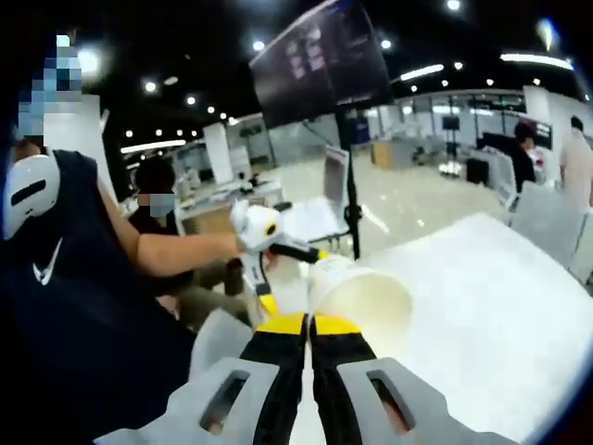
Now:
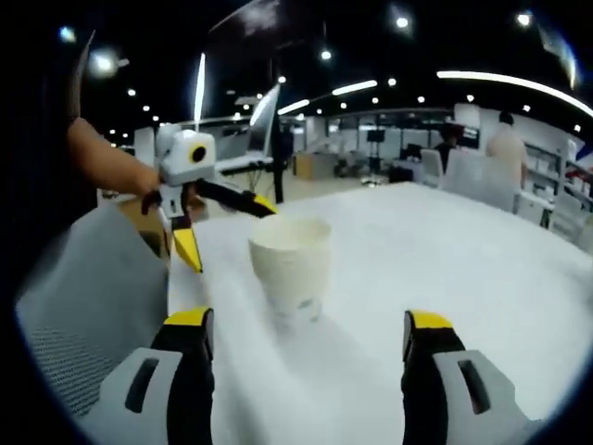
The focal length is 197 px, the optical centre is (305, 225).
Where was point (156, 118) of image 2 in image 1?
[223, 115]
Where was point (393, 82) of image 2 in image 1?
[459, 65]
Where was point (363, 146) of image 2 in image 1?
[439, 132]
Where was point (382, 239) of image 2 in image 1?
[425, 326]
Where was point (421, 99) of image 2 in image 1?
[490, 82]
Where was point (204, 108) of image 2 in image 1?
hidden
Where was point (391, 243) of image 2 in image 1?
[430, 332]
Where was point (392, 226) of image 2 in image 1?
[441, 307]
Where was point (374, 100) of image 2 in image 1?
[444, 83]
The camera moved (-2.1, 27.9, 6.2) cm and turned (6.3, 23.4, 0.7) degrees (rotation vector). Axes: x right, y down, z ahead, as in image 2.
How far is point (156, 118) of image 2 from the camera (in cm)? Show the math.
Match in image 1: (223, 115)
Lens distortion: too large to triangulate
Depth by eye ≈ 391.5 cm
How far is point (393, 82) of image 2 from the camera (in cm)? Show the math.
Match in image 1: (459, 65)
Lens distortion: too large to triangulate
Depth by eye ≈ 294.5 cm
